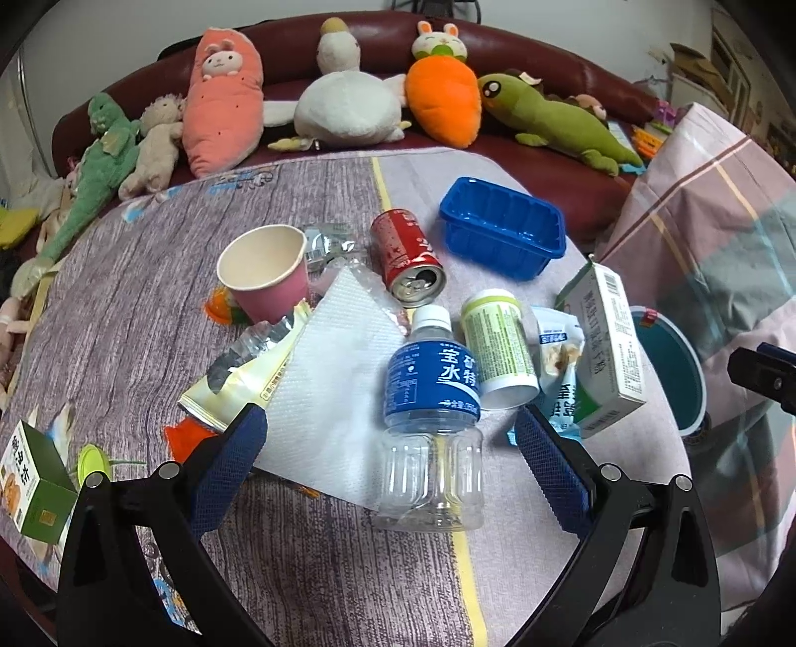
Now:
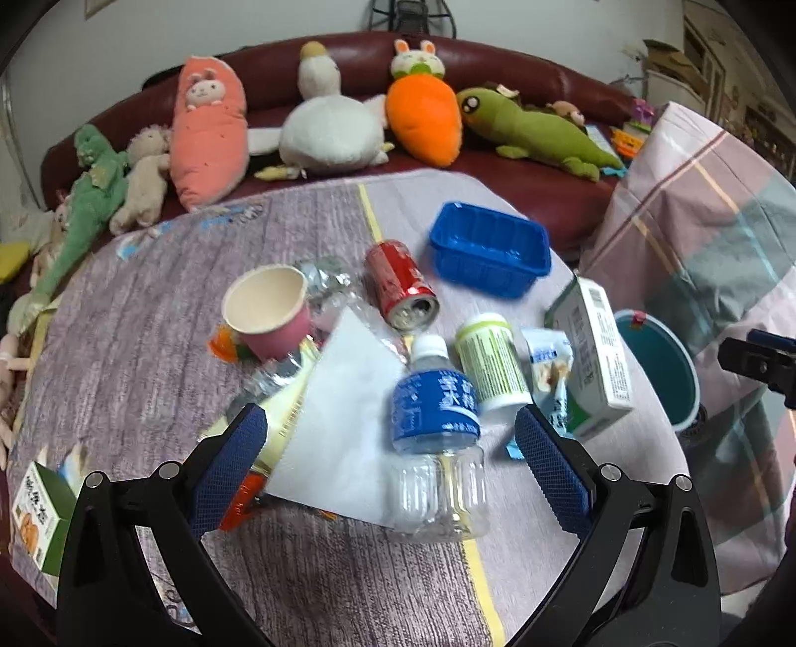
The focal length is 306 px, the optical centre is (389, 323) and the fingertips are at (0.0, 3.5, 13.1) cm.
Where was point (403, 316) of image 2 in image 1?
[406, 286]
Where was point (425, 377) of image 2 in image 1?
[424, 347]
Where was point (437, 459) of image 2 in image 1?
[431, 439]
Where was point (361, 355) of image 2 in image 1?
[358, 321]
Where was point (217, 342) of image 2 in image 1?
[212, 303]
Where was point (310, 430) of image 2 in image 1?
[295, 397]
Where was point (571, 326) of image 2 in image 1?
[583, 311]
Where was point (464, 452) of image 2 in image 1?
[462, 433]
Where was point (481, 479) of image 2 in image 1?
[478, 465]
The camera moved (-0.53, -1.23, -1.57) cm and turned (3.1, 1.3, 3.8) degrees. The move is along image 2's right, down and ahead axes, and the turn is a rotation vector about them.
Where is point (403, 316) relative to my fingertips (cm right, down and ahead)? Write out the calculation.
Same point in image 1: (406, 286)
Lens distortion: small
Corrected for the turn = (406, 286) rotated by (-3.1, -1.3, -3.8) degrees = (397, 302)
Parallax in y = 302 - 316 = -14 px
Pixels from centre = 302 - 323 = -21 px
Depth = (focal length * move down - pixels from centre * move ahead) / parallax = (306 * (-1.23) - (-21) * (-1.57)) / (-14) = (-376.38 - 32.97) / (-14) = -409.35 / (-14) = 29.2 cm
Right of the camera = (x - centre x) * depth / focal length = (403 - 389) * 29.2 / 306 = 1.3 cm
Down from the camera = (y - centre y) * depth / focal length = (316 - 323) * 29.2 / 306 = -0.7 cm
From the fingertips = (right, down, depth) - fingertips = (1.3, -0.7, 29.2) - (0.0, 3.5, 13.1) = (1.3, -4.2, 16.1) cm
Between the fingers? no
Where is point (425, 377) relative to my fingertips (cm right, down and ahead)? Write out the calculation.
Same point in image 1: (424, 347)
Lens distortion: small
Corrected for the turn = (424, 347) rotated by (-3.1, -1.3, -3.8) degrees = (419, 361)
Parallax in y = 361 - 377 = -16 px
Pixels from centre = 361 - 323 = 38 px
Depth = (focal length * move down - pixels from centre * move ahead) / parallax = (306 * (-1.23) - 38 * (-1.57)) / (-16) = (-376.38 - (-59.66)) / (-16) = -316.72 / (-16) = 19.8 cm
Right of the camera = (x - centre x) * depth / focal length = (425 - 389) * 19.8 / 306 = 2.3 cm
Down from the camera = (y - centre y) * depth / focal length = (377 - 323) * 19.8 / 306 = 3.5 cm
From the fingertips = (right, down, depth) - fingertips = (2.3, 3.5, 19.8) - (0.0, 3.5, 13.1) = (2.3, 0.0, 6.7) cm
Between the fingers? no
